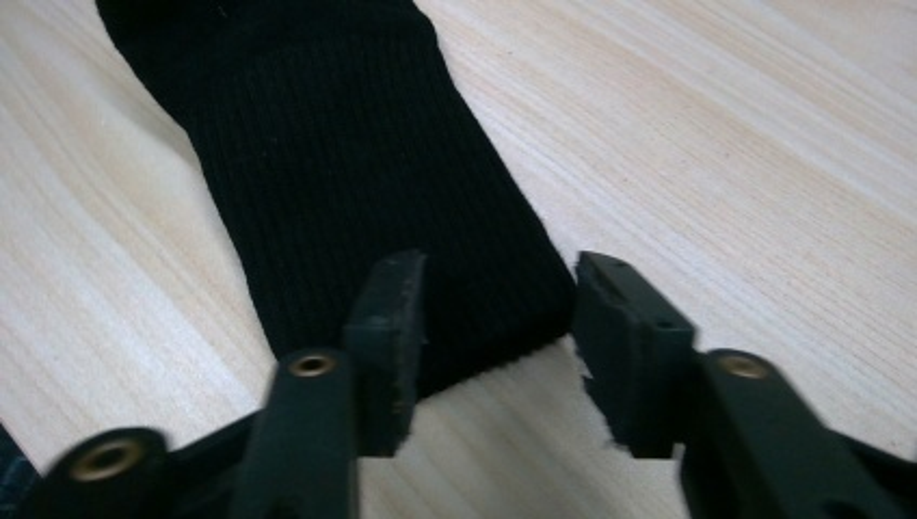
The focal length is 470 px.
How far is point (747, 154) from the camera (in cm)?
13.6
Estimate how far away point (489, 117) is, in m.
0.139
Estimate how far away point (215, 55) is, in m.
0.132
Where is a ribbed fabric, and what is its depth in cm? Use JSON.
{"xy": [355, 169], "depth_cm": 11.2}
